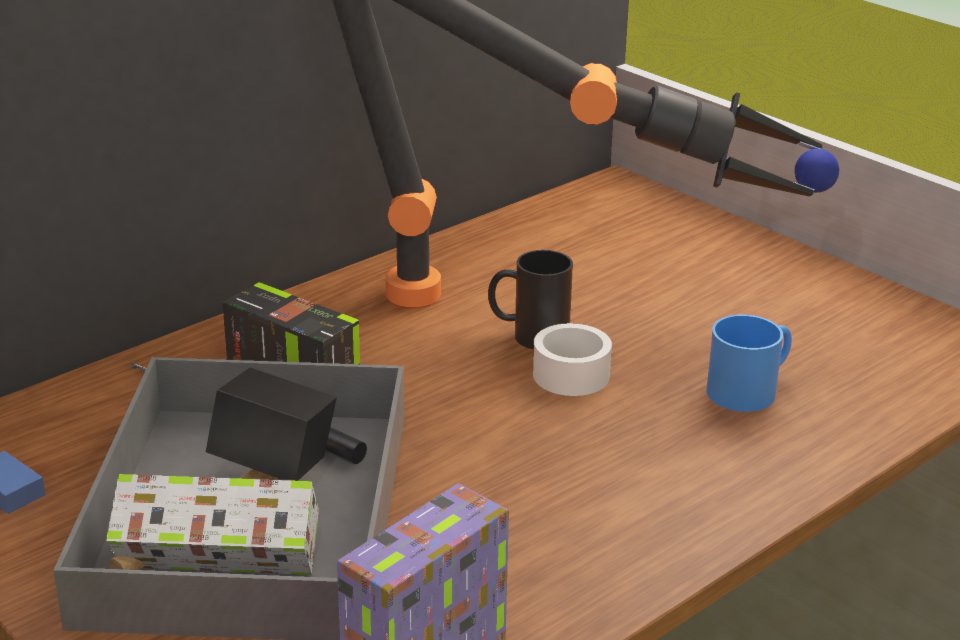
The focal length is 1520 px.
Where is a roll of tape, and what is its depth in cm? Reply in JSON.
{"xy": [572, 359], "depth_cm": 186.5}
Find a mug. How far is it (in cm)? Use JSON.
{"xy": [746, 368], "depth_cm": 182.5}
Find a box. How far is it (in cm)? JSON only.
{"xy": [287, 329], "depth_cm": 184.5}
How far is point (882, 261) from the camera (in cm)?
216.0
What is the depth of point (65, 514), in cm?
165.8
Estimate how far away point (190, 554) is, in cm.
153.7
